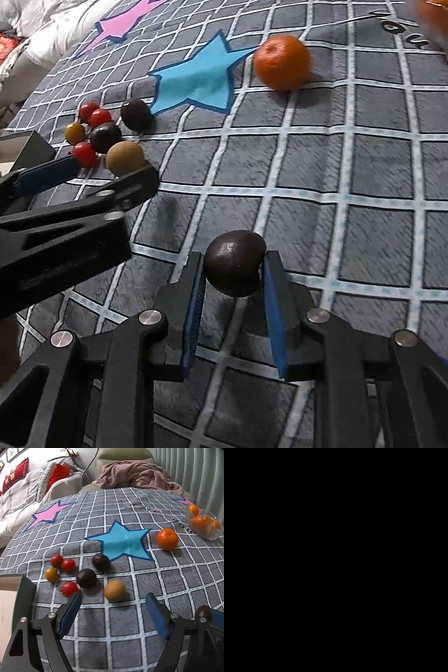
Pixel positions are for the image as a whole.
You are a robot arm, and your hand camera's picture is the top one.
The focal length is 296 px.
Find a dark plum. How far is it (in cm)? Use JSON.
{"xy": [234, 261], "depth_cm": 11.3}
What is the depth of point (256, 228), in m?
0.15
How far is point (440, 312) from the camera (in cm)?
9.3
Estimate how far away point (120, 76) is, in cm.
30.5
